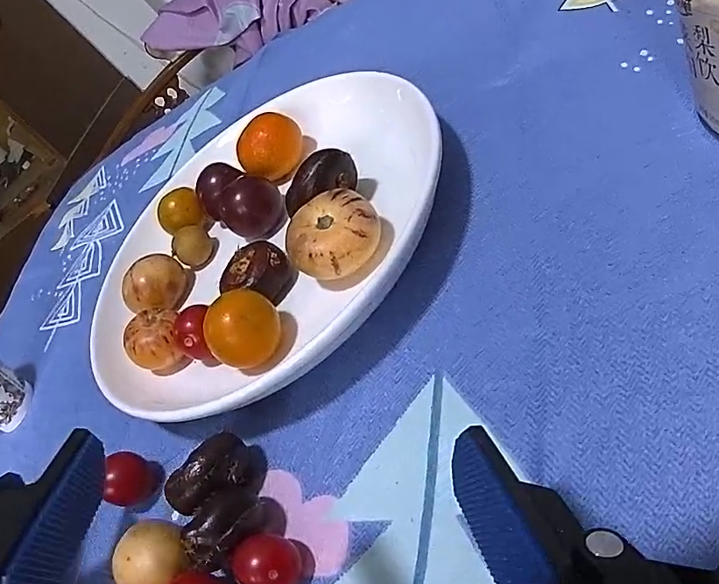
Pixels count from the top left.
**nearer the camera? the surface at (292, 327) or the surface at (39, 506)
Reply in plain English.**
The closer one is the surface at (39, 506).

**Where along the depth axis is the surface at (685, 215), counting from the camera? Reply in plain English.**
Its depth is about 199 mm.

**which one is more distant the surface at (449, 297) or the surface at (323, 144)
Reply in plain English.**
The surface at (323, 144), it's more distant.

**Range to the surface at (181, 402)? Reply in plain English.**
Close to 268 mm.

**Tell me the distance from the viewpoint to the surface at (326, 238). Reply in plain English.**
Depth: 251 mm.

